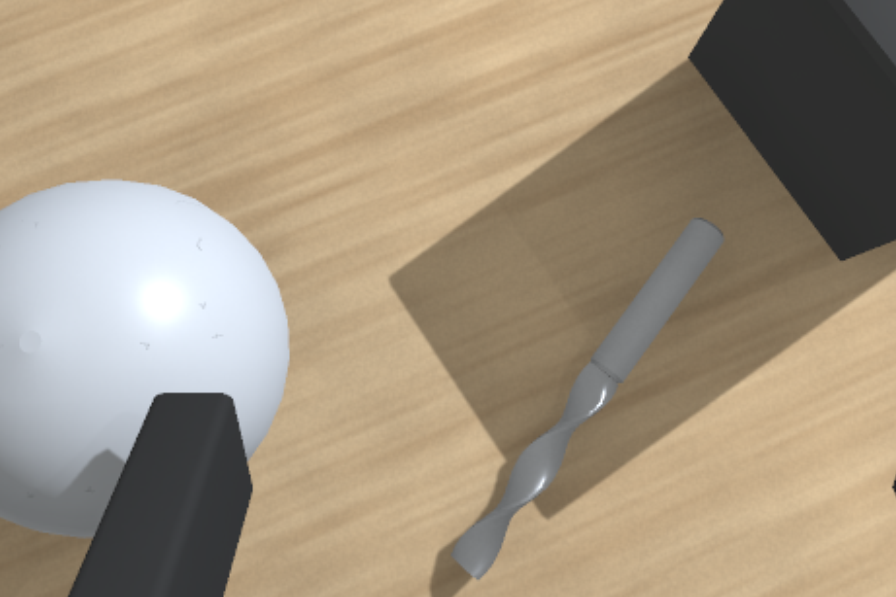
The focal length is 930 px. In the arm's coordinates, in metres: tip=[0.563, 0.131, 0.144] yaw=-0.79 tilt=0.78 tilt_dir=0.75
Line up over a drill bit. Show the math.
Drill bit: at (593, 387)
Where the gripper would land if it went straight down: (544, 429)
Gap right in the picture: about 0.009 m
Gap up in the picture: about 0.008 m
Picture right, in the arm's axes = (cos(yaw), sin(yaw)) = (cos(-0.79), sin(-0.79)) = (0.704, -0.710)
Picture up, in the arm's axes = (-sin(yaw), cos(yaw)) = (0.710, 0.704)
Move = gap right * picture right + gap up * picture up = 0.009 * (0.704, -0.710) + 0.008 * (0.710, 0.704) = (0.012, -0.001) m
New position = tip + move = (0.563, 0.131) + (0.012, -0.001) = (0.575, 0.130) m
Distance to move = sqrt(0.012^2 + (-0.001)^2) = 0.012 m
Lined up already (within 0.02 m)? 0.012 < 0.02, so yes
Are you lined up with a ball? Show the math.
Ball: at (86, 343)
Where the gripper would land if it went straight down: (544, 429)
Gap right in the picture: about -0.066 m
Gap up in the picture: about 0.013 m
Picture right, in the arm's axes = (cos(yaw), sin(yaw)) = (cos(-0.79), sin(-0.79)) = (0.704, -0.710)
Picture up, in the arm's axes = (-sin(yaw), cos(yaw)) = (0.710, 0.704)
Move = gap right * picture right + gap up * picture up = -0.066 * (0.704, -0.710) + 0.013 * (0.710, 0.704) = (-0.037, 0.056) m
New position = tip + move = (0.563, 0.131) + (-0.037, 0.056) = (0.526, 0.187) m
Distance to move = sqrt((-0.037)^2 + 0.056^2) = 0.067 m
Lined up (within 0.02 m)? 0.067 >= 0.02, so no
